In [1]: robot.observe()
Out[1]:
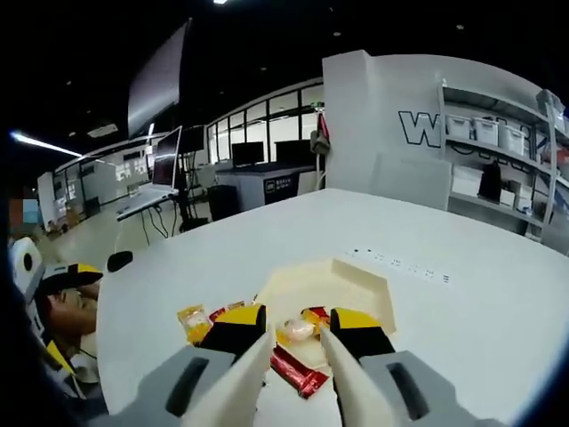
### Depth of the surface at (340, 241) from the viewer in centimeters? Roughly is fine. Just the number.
49

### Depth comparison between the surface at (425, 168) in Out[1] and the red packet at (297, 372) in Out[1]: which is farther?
surface at (425, 168) in Out[1]

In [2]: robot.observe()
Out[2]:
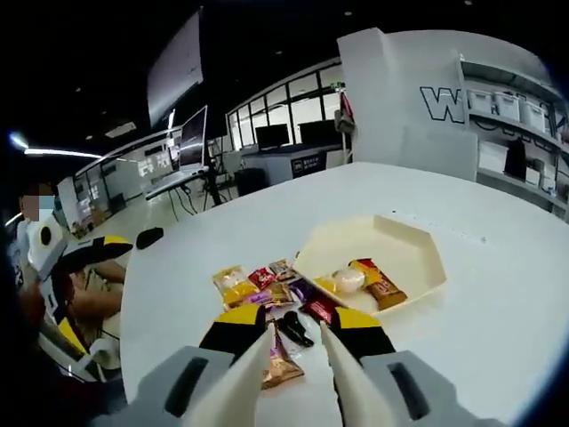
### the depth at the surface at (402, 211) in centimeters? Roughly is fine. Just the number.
40

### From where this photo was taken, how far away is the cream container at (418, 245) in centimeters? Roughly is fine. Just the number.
26

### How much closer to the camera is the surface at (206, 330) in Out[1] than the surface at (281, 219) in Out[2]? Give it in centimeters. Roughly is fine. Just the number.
23

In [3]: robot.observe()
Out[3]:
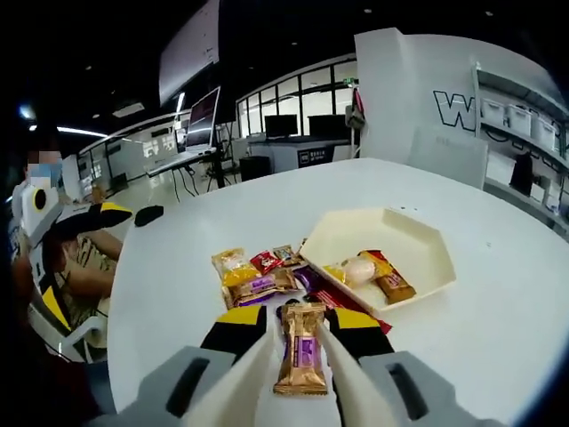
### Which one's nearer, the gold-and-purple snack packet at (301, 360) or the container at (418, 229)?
gold-and-purple snack packet

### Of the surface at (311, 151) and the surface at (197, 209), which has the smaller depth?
surface at (197, 209)

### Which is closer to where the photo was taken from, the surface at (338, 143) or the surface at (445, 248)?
surface at (445, 248)

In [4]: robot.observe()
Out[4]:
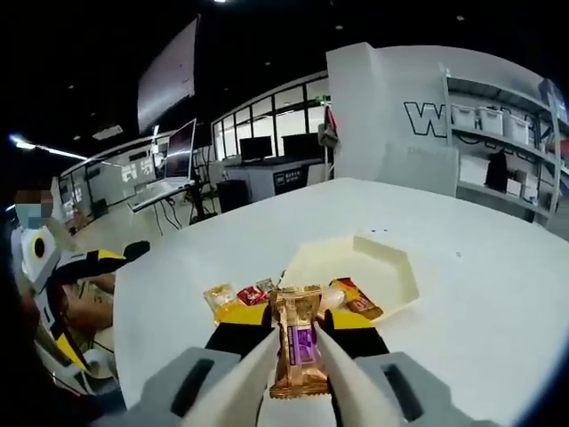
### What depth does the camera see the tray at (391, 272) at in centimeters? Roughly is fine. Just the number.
29

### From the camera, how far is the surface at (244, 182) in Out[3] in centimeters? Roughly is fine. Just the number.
63

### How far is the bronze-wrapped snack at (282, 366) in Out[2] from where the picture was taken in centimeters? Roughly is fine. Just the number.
13

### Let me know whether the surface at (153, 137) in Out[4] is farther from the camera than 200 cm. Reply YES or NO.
YES

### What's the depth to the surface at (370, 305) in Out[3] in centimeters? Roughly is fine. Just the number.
14

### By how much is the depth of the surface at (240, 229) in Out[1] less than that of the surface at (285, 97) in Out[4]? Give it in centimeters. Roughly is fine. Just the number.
300

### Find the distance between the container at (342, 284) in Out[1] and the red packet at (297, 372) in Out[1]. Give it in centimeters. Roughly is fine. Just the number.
18

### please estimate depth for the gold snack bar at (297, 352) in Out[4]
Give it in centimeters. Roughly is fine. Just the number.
10

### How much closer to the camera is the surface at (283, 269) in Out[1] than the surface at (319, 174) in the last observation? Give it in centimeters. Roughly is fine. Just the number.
225

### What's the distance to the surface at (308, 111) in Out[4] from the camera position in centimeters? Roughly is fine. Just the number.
338

